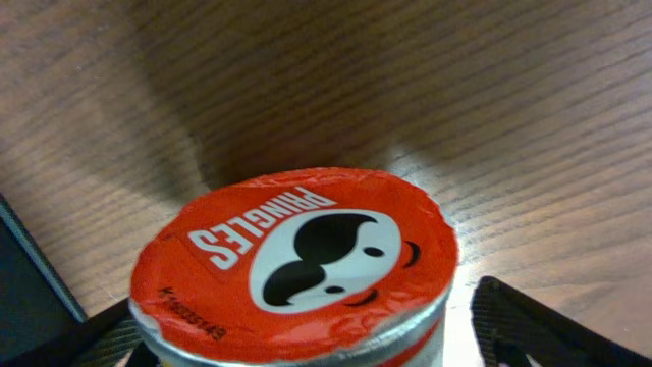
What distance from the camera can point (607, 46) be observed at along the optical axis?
9.2 centimetres

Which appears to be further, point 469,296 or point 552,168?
point 469,296

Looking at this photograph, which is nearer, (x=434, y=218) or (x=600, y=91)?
(x=434, y=218)

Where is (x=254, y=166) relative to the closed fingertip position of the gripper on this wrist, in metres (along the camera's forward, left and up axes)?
(0.012, 0.022, 0.040)

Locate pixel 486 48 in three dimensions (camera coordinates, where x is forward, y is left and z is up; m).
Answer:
(0.093, -0.046, 0.038)

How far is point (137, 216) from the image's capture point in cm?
11.6

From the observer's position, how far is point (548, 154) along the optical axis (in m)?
0.105

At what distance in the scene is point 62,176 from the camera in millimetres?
110

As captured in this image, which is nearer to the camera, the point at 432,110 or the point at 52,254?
the point at 432,110

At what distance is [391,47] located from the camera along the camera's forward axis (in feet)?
0.304

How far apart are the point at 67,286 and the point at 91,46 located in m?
0.094

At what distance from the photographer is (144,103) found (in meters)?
0.100

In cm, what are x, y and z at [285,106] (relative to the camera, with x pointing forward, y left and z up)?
(10.0, 1.1, 2.3)

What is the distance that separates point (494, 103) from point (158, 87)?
10.1cm

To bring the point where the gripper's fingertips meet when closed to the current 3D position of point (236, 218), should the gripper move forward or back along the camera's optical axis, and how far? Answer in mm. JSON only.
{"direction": "back", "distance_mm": 21}

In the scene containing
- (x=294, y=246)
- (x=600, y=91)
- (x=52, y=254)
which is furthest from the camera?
(x=52, y=254)

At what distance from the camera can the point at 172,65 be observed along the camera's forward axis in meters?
0.095

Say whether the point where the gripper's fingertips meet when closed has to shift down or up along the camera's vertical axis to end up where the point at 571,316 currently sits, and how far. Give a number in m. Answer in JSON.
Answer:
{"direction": "down", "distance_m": 0.020}

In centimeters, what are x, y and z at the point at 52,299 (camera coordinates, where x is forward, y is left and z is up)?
(12.5, 10.3, -4.5)

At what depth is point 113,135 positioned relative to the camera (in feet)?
0.340

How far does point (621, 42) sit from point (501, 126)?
0.037m

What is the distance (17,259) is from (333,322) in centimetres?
12.9

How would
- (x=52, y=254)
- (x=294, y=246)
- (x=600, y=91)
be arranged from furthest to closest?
1. (x=52, y=254)
2. (x=600, y=91)
3. (x=294, y=246)

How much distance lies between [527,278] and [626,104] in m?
0.067

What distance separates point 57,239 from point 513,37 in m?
0.165

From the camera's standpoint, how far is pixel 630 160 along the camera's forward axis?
10.5 cm

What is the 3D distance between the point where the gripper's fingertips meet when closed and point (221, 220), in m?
0.040
